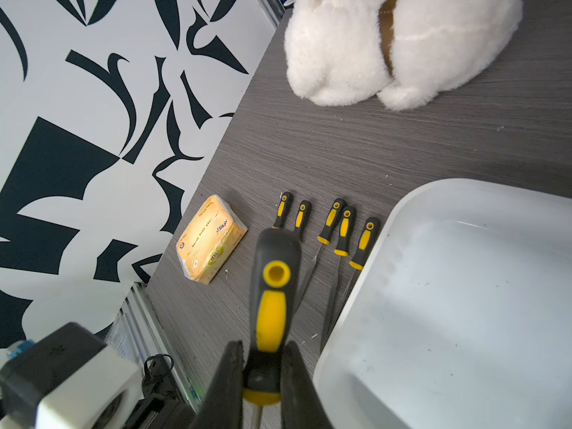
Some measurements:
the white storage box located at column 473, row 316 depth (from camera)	232 millimetres
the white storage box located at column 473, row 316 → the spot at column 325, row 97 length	301 millimetres
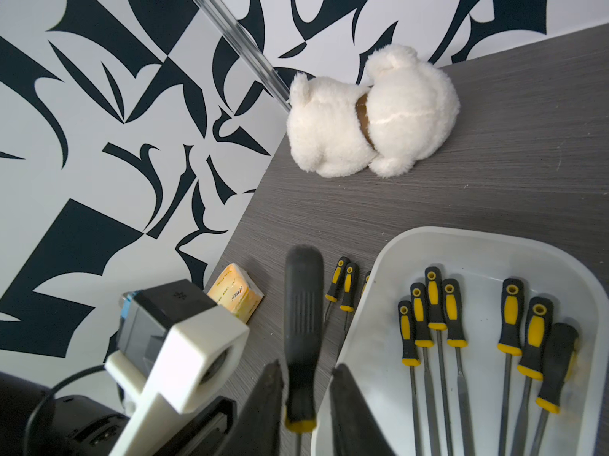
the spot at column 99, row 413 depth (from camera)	171 millimetres
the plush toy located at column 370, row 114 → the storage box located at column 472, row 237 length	189 millimetres
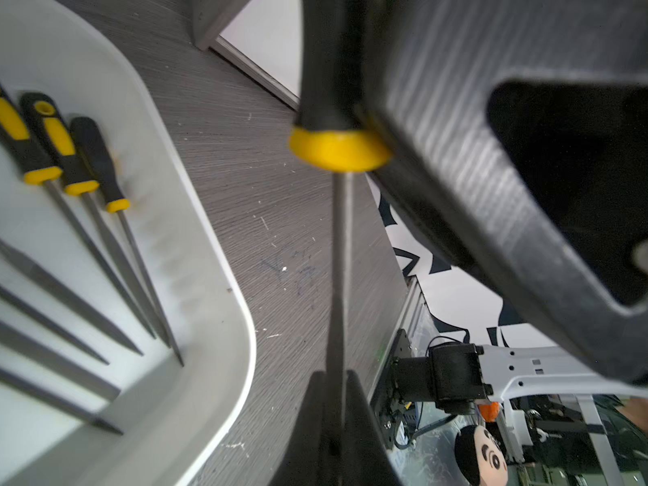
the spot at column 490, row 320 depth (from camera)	718 millimetres
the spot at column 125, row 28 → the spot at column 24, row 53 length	126 millimetres
